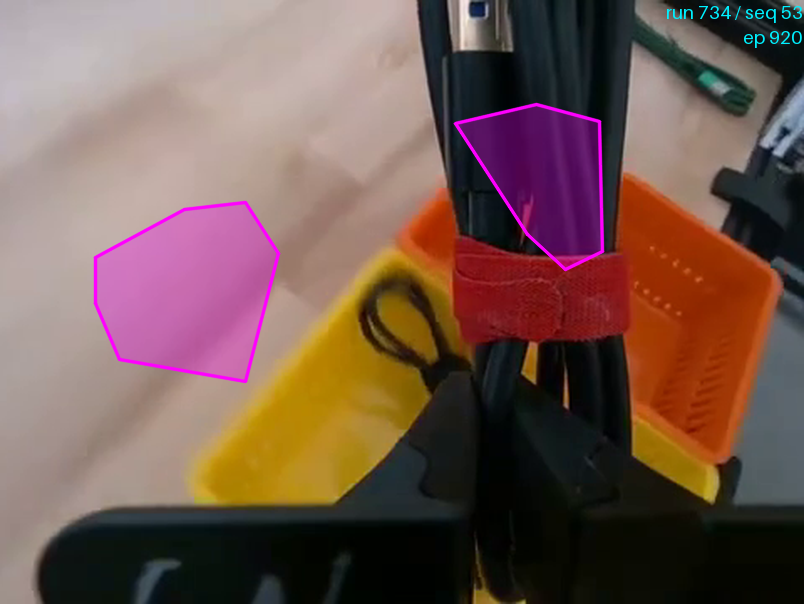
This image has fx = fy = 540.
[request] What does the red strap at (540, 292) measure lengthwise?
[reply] 3.0 centimeters.
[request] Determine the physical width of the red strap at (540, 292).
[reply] 1.4 centimeters.
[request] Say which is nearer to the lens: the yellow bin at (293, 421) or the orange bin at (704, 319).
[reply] The yellow bin.
